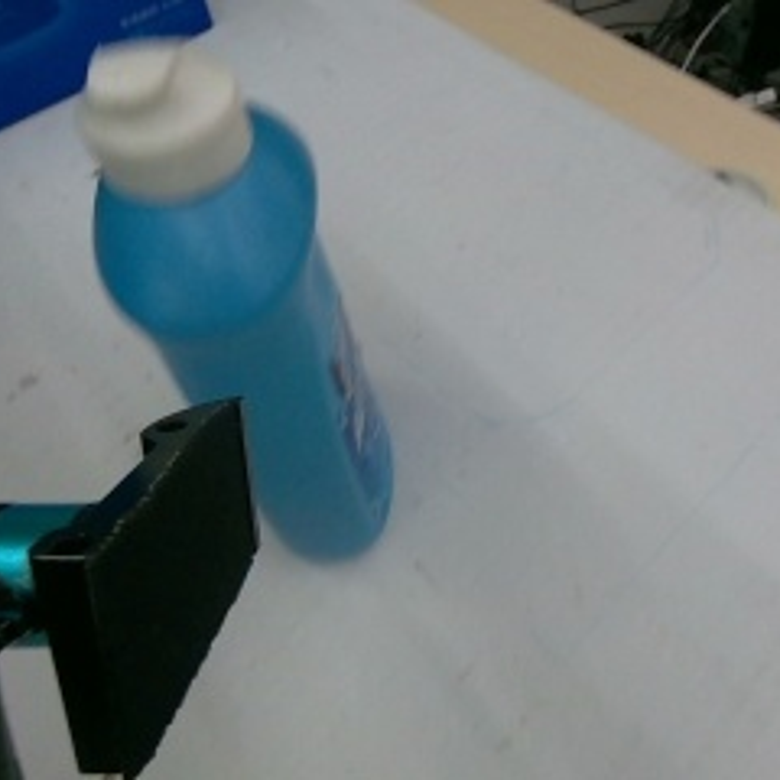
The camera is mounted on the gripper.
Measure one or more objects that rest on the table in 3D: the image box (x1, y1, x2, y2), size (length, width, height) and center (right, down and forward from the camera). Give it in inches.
blue plastic bottle: [81, 42, 393, 559]; [1.9, 1.9, 7.5]; [-1.2, 0.0, 8.5] in

